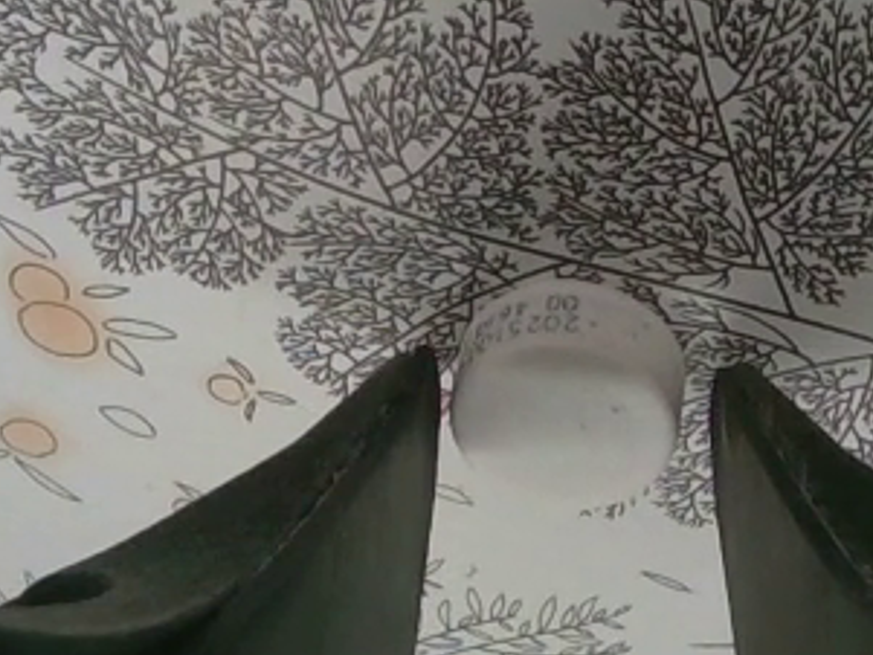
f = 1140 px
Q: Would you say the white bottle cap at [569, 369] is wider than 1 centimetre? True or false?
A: True.
